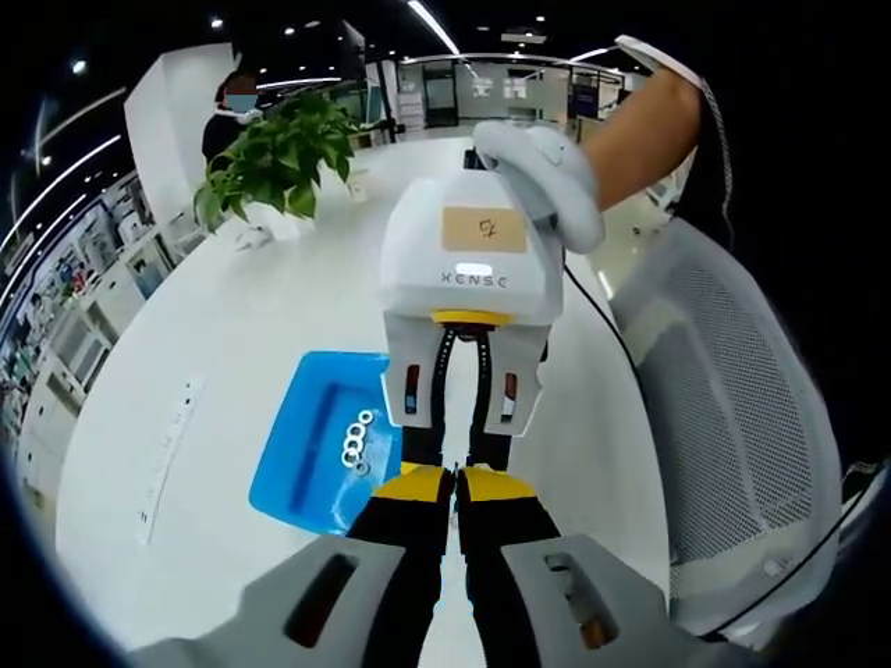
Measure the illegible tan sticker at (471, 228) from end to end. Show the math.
Physical size ≈ 2.6 cm
Edge pixels: (441, 228), (525, 230)
Size in the image = √((525 - 441)² + (230 - 228)²) = 84 px
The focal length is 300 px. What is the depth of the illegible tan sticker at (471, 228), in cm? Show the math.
Distance from the camera = focal length × physical size / size in the image = 300 × 2.6 / 84 = 9.3 cm
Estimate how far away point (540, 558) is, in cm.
4.9
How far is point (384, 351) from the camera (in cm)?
34.2
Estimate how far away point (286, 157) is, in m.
0.385
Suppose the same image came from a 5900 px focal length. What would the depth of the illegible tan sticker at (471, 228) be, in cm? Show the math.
Distance from the camera = focal length × physical size / size in the image = 5900 × 2.6 / 84 = 182.6 cm
